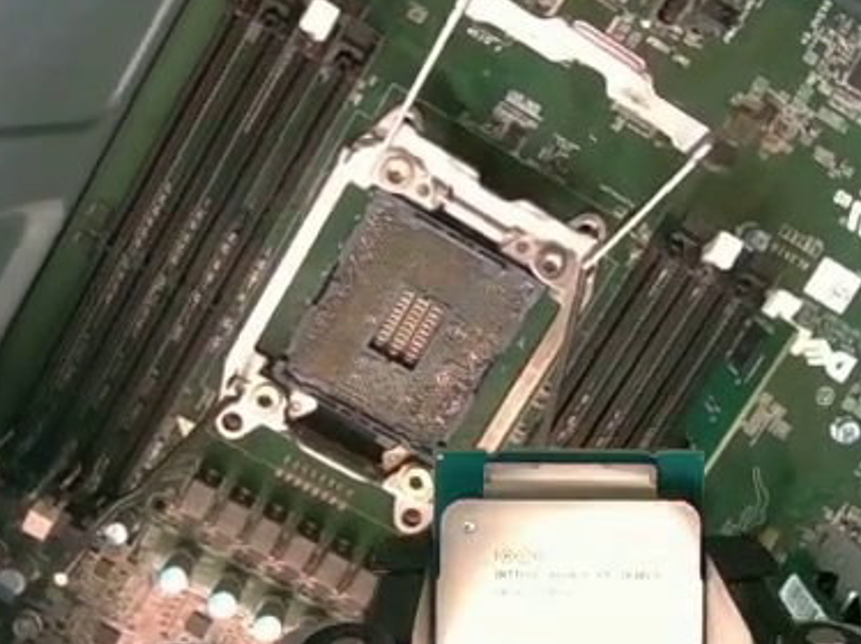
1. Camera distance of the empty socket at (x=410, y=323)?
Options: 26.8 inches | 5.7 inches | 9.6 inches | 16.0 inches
9.6 inches
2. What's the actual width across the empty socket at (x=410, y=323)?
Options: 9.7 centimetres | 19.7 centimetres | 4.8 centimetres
4.8 centimetres
